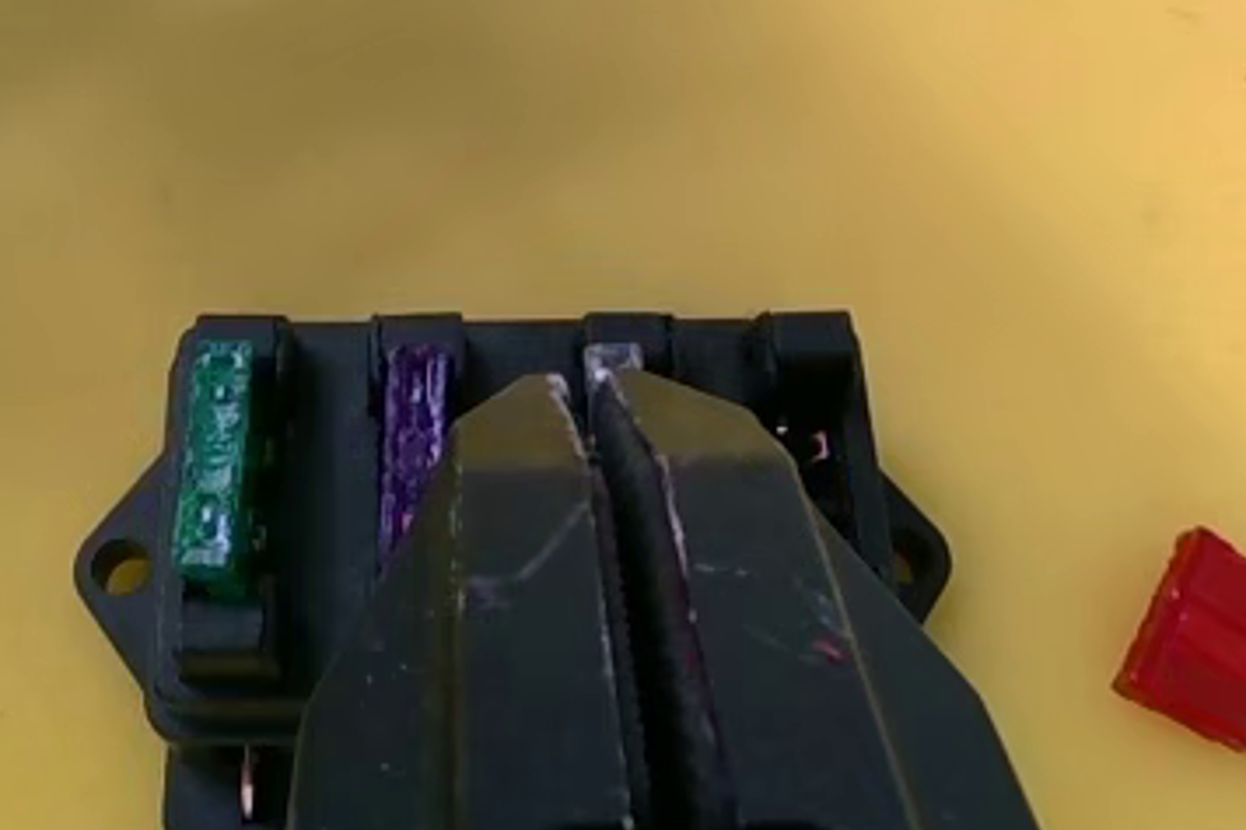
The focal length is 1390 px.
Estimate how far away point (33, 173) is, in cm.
16.2
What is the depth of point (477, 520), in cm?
7.1
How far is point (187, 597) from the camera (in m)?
0.12
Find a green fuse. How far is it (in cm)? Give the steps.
Pixel: (218, 527)
Opposite edges: (213, 344), (213, 593)
Apparent span = 593 - 344 = 249 px
Actual span ~ 2.3 cm
Distance from the camera = focal length * actual span / apparent span = 1390 * 2.3 / 249 = 12.8 cm
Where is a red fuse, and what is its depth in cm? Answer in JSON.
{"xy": [1219, 639], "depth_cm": 13.3}
